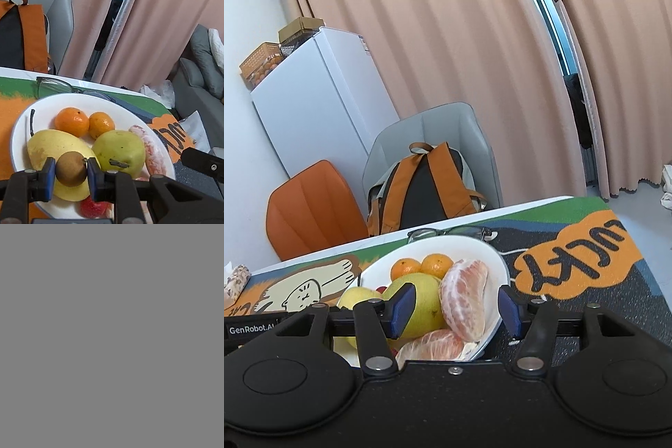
Which is further off, the yellow mango at (45, 147) or the spot at pixel (122, 57)? I'd go with the spot at pixel (122, 57).
Between the spot at pixel (155, 33) and the red fruit at (92, 207), which is at greater depth? The spot at pixel (155, 33) is deeper.
Compare the small brown fruit at (70, 169) with the white plate at (17, 133): which one is closer to the camera? The nearer one is the small brown fruit.
How far is the spot at pixel (99, 108) from where the picture was taken? I need it in centimeters. Roughly 30.5 cm.
